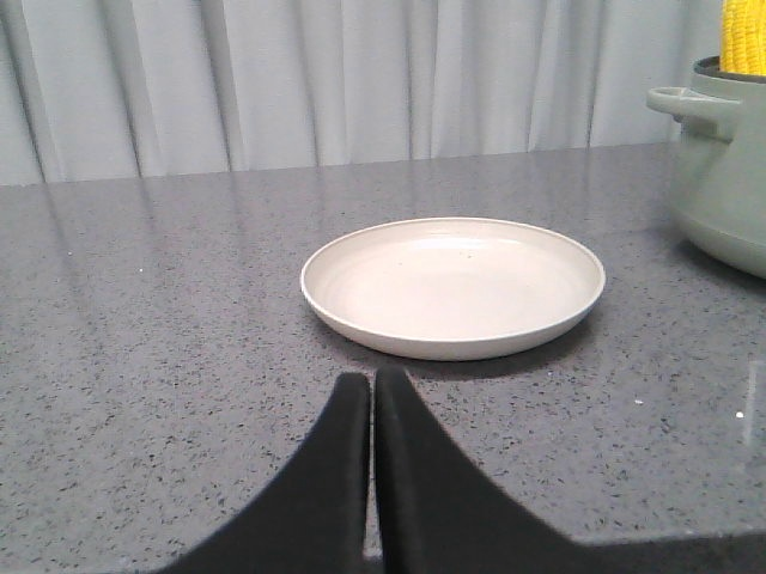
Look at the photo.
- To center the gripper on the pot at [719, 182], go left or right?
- right
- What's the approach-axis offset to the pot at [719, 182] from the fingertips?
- around 10.7 inches
